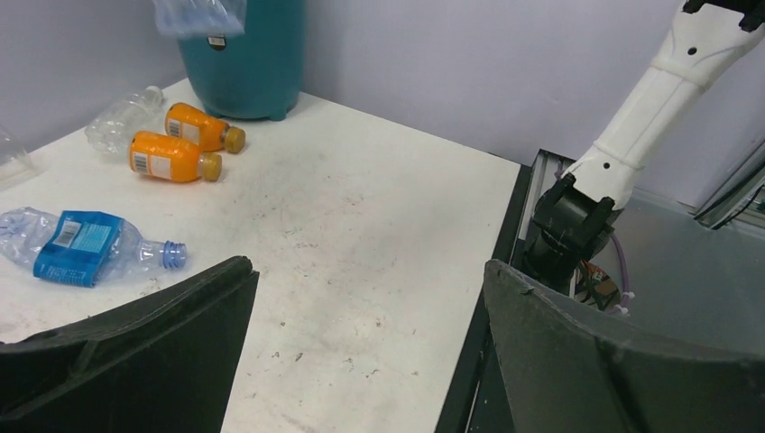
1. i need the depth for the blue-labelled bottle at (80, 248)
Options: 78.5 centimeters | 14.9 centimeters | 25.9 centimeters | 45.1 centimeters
45.1 centimeters
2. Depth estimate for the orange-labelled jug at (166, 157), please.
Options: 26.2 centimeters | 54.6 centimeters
54.6 centimeters
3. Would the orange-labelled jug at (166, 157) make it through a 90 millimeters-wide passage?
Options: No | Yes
Yes
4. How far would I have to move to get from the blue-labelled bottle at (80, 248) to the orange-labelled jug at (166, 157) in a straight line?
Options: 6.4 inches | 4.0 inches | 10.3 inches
6.4 inches
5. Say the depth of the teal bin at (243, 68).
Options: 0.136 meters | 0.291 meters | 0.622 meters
0.622 meters
